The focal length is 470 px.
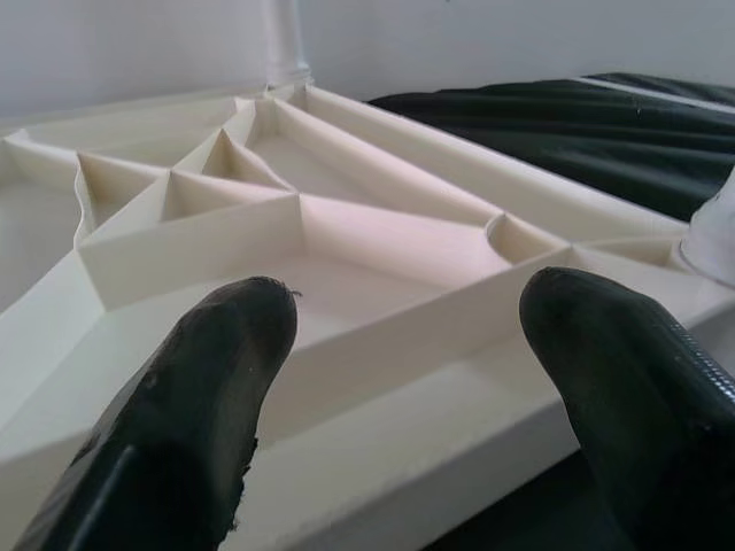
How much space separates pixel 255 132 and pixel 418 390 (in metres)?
0.331

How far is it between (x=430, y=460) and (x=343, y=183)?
23.4 cm

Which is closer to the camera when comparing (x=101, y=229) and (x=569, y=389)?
(x=569, y=389)

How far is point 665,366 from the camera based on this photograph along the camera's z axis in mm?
63

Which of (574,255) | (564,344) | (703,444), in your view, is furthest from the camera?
(574,255)

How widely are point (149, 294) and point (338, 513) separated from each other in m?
0.159

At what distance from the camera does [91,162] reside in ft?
0.990

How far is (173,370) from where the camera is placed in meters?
0.064

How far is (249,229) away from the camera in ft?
0.806

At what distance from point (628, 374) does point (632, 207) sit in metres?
0.176

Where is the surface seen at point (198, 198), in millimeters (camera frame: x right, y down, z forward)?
(-101, -45, 272)

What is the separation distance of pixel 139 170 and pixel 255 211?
0.097 meters

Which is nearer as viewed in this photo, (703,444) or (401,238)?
(703,444)

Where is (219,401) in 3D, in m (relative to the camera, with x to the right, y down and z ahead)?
(-0.021, 0.018, 0.066)

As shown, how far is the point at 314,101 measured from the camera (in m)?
0.463

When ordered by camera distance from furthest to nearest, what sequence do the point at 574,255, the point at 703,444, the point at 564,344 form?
the point at 574,255, the point at 564,344, the point at 703,444

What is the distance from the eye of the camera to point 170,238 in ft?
0.760

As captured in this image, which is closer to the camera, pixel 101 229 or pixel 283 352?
pixel 283 352

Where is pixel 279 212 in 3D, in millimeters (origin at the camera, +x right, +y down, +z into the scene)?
(-49, -33, 251)

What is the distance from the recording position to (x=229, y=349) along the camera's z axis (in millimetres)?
71

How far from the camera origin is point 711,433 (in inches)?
2.17

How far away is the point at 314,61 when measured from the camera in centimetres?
52.3

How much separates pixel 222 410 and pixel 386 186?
0.241 meters
